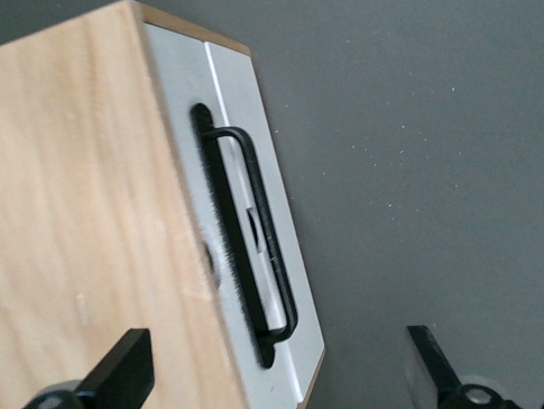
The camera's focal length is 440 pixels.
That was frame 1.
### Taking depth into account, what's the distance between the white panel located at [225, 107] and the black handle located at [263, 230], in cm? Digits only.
11.0

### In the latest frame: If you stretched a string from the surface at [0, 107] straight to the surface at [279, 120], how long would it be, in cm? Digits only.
24.8

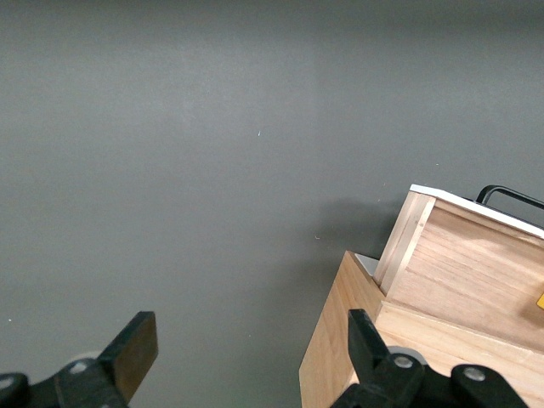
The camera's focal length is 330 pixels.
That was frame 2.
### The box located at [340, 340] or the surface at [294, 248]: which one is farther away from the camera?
surface at [294, 248]

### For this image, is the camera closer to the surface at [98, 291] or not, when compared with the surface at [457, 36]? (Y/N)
N.

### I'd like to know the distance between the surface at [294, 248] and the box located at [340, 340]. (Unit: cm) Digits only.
17.4

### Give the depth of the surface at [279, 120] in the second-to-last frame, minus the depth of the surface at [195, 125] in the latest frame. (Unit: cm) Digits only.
-8.7

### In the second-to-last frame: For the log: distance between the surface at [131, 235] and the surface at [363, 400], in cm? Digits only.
34.8

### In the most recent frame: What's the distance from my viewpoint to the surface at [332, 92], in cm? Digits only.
53.7

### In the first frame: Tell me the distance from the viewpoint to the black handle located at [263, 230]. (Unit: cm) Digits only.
31.6

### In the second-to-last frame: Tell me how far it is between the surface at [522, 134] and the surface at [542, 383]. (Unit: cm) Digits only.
25.8

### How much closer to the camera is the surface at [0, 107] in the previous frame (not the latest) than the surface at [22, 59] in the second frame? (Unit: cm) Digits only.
22.9

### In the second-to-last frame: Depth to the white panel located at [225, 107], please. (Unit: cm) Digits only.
35.6

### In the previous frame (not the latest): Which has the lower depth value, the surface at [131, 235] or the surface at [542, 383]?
surface at [131, 235]

